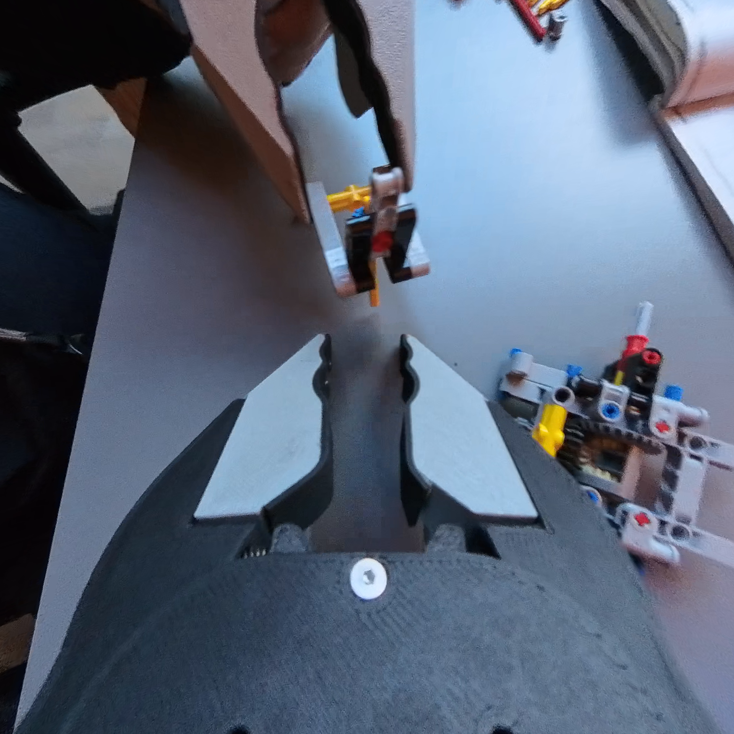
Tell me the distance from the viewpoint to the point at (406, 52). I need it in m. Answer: 0.116
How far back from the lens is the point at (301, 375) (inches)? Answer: 4.1
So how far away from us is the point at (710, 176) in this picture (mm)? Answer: 151
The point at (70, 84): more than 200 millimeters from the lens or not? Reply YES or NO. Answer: YES
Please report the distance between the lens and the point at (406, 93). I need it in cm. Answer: 12.0
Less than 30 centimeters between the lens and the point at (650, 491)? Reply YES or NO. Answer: YES
